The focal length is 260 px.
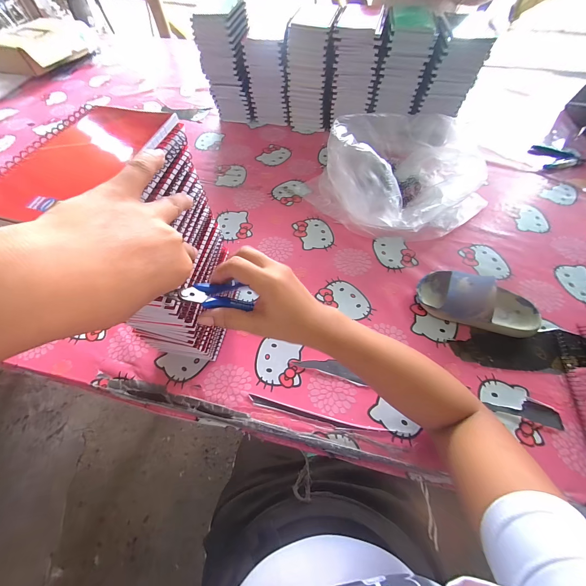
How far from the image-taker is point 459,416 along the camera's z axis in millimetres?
270

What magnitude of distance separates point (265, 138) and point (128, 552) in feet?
4.752

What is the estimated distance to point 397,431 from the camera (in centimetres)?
34.6

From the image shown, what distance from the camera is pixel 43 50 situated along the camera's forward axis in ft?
2.825

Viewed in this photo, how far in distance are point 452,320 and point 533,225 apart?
1.027 ft

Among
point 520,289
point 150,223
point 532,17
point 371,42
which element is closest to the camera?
point 150,223

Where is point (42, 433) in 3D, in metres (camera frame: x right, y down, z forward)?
(-1.069, 0.598, 1.123)

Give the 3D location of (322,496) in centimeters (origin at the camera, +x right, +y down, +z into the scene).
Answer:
(4.5, 30.7, 39.7)

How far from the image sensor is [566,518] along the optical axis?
6.85 inches

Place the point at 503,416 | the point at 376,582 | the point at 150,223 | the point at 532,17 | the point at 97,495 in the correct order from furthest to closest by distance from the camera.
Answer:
the point at 532,17
the point at 97,495
the point at 503,416
the point at 376,582
the point at 150,223

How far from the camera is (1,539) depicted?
0.970 meters

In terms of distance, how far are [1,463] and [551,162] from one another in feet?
6.911

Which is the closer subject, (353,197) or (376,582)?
(376,582)

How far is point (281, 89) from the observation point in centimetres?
63.8

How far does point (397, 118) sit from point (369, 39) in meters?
0.170

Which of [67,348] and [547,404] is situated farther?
[67,348]

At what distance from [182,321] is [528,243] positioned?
0.648 metres

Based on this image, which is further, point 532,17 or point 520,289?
point 532,17

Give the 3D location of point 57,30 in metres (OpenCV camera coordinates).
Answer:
(-0.812, -0.904, 0.906)

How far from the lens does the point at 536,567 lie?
16.3 cm

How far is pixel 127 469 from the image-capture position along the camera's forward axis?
1.062m

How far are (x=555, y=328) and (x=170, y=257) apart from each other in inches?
21.80

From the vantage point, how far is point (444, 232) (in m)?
0.501
